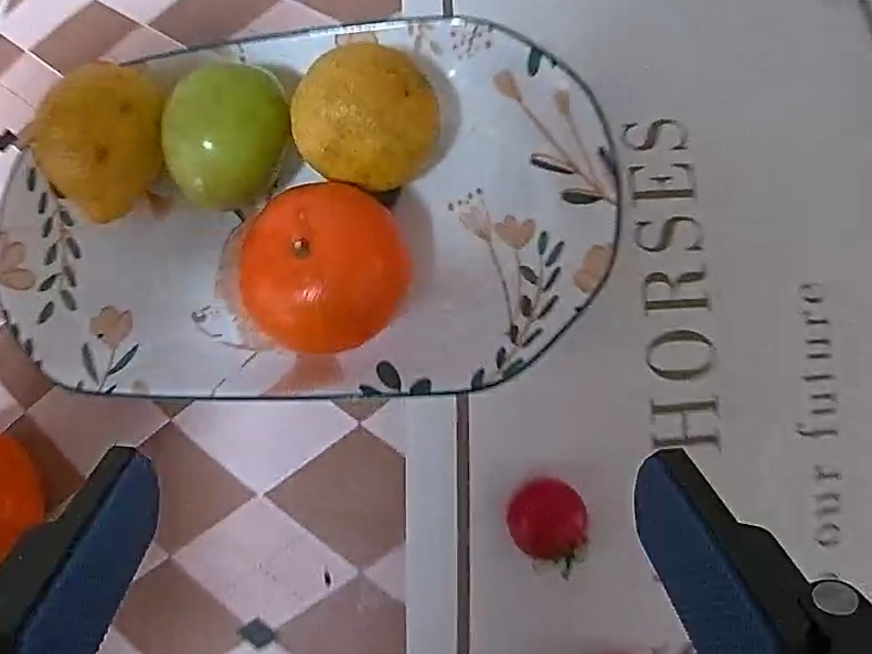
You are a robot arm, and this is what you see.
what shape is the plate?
Oblong with rounded ends
Jaw opening for the orange at <325, 266> in cm? Digits only.
6.2
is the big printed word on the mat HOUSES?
No, it says HORSES
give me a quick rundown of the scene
A floral-patterned plate holds two yellow fruits, a green one and an orange one. A small red fruit sits off the plate near some printed text, and part of another orange item shows at the left edge. The surface is partly a pink and brown diamond pattern, with the two gripper fingers visible at the bottom.
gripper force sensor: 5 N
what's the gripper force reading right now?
The gripper force sensor reads 5 N.
